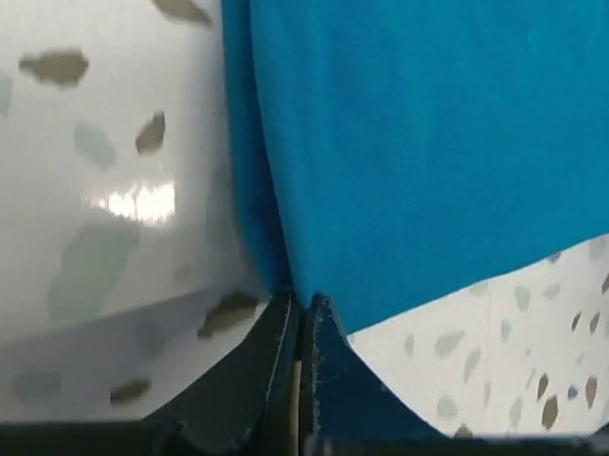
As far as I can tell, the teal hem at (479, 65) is 20 cm from the camera.
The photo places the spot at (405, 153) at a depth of 18 cm.
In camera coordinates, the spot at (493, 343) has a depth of 25 cm.
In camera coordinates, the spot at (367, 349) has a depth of 20 cm.
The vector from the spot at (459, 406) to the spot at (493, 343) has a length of 3 cm.
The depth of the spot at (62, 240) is 13 cm.
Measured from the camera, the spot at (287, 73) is 15 cm away.
